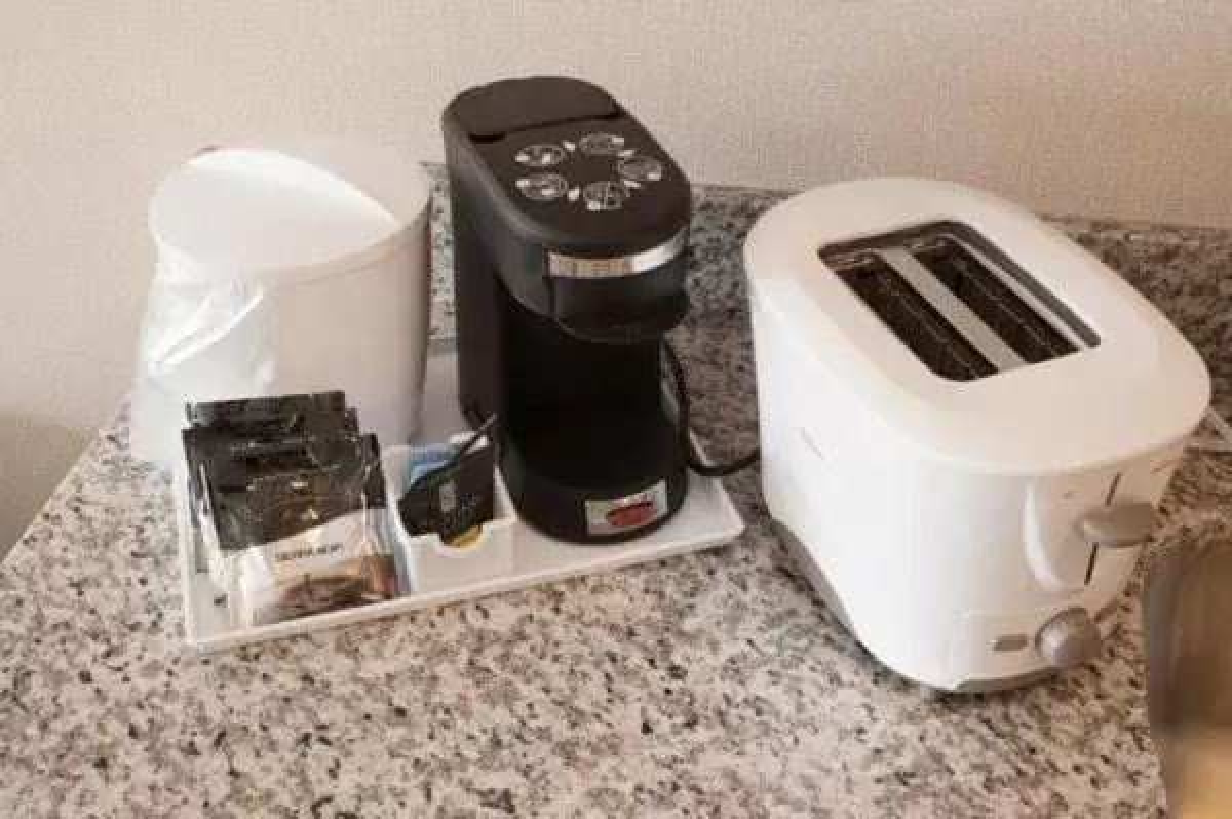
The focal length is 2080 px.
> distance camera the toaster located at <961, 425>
104.1 centimeters.
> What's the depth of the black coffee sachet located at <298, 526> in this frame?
113.1 centimeters.
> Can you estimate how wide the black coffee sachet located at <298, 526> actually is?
11.4 centimeters.
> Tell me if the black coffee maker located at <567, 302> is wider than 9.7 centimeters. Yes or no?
Yes.
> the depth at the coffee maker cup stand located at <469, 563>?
118.5 centimeters.
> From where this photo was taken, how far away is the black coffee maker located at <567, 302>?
111.6 centimeters.
